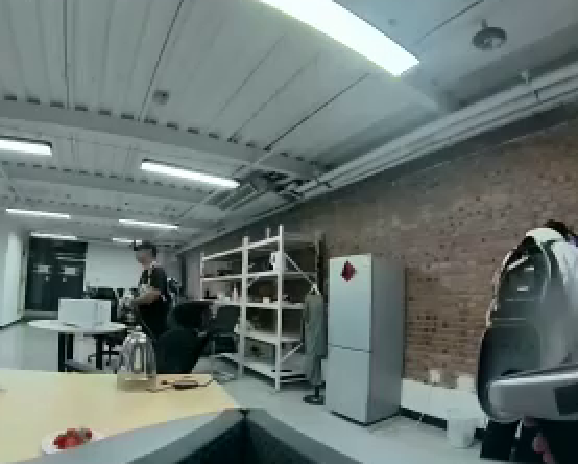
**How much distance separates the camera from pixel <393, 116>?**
Around 3.06 meters

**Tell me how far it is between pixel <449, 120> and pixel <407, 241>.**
Around 1.20 meters

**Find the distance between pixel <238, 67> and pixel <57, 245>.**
Around 4.17 meters

